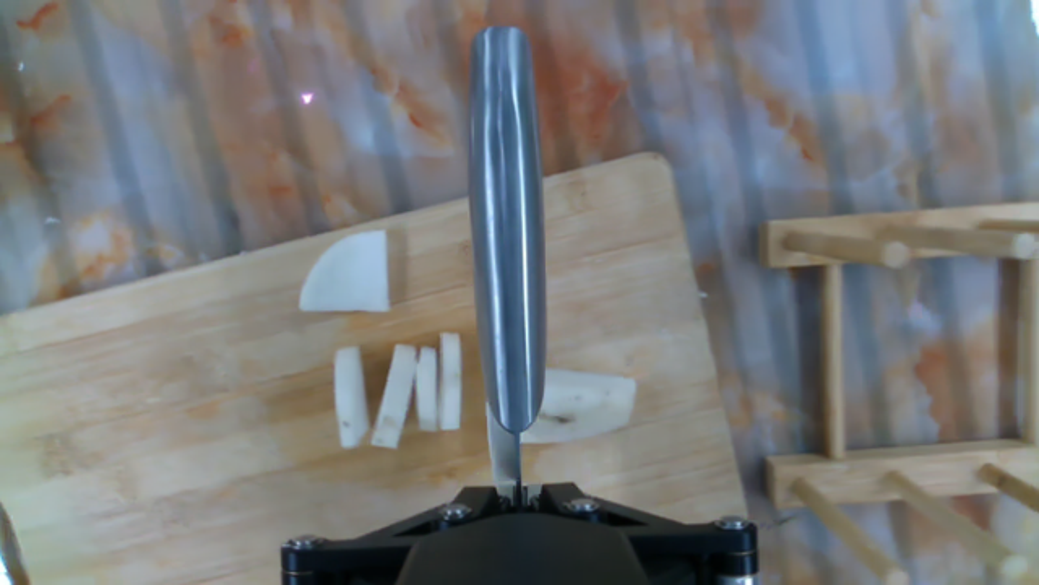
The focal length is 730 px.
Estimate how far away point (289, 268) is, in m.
0.33
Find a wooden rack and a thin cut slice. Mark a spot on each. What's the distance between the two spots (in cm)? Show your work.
Wooden rack: at (914, 473), depth ≈ 34.5 cm
Thin cut slice: at (348, 278), depth ≈ 32.2 cm
Gap across the image ≈ 27.6 cm
Depth gap = 34.5 − 32.2 = 2.3 cm
Total distance = √(gap across the image² + depth gap²) = √(27.6² + 2.3²) = 27.7 cm
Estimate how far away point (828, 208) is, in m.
0.34
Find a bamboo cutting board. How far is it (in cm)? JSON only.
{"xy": [174, 462], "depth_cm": 33.8}
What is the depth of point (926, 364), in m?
0.35
